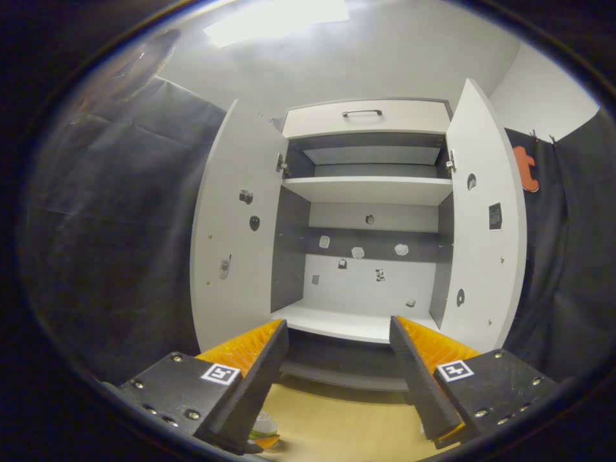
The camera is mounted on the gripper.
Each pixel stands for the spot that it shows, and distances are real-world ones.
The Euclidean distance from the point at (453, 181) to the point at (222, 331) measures 64.7 centimetres.
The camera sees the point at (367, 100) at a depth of 51.3 centimetres.
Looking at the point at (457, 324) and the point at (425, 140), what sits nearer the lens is the point at (457, 324).
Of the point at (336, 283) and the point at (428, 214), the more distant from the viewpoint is the point at (336, 283).
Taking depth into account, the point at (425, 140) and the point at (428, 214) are 31.6 centimetres apart.
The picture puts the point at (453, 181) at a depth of 39.3 centimetres.
